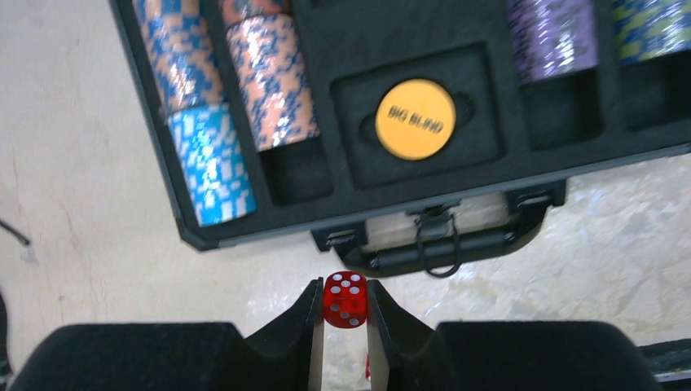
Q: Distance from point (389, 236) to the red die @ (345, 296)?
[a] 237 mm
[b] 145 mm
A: b
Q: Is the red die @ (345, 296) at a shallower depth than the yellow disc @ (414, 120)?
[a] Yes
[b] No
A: a
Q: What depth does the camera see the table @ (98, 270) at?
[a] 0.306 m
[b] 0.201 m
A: a
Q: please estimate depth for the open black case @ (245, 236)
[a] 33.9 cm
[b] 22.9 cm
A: b
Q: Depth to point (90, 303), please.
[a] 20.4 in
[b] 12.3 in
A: b
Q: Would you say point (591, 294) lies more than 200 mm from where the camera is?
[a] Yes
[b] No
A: a
